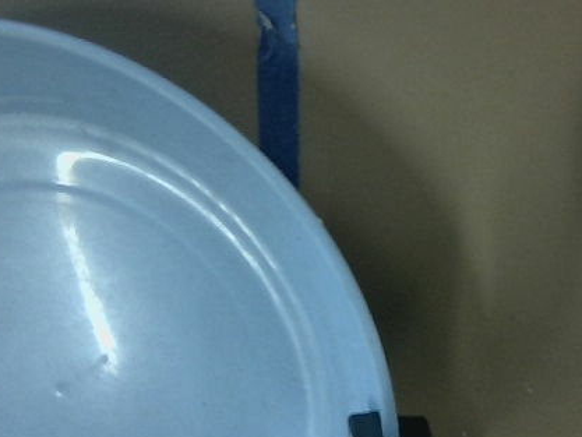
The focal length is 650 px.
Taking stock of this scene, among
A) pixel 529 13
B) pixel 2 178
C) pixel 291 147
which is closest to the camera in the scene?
pixel 529 13

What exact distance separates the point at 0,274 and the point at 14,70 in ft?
0.193

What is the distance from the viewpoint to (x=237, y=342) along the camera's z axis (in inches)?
6.98

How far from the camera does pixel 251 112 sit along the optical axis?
0.154 metres

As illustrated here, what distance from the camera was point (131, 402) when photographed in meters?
0.192

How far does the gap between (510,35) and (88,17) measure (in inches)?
3.84

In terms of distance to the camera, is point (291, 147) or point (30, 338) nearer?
point (291, 147)

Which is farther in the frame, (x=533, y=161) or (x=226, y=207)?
(x=226, y=207)

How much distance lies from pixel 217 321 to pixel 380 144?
2.66 inches

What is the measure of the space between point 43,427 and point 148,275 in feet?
0.219

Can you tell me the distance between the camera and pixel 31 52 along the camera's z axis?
0.553 ft

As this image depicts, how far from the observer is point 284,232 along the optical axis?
160 mm

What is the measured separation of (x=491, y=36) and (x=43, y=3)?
0.347ft

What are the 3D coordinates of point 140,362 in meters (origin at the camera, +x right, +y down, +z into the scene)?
(-0.043, 0.041, 0.188)

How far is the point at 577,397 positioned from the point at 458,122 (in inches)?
2.84

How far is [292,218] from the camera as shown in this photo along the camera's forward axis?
153 mm

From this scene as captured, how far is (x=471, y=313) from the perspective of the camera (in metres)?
0.152

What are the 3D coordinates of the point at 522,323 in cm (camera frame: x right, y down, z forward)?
(5.5, 2.5, 14.9)

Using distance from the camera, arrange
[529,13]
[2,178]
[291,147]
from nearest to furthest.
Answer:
[529,13] → [291,147] → [2,178]

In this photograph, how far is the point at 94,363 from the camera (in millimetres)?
193

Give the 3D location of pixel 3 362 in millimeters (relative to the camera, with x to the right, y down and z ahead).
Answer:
(-86, 43, 202)

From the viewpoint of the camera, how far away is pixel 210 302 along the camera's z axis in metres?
0.176

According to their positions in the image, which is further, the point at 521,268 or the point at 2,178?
the point at 2,178
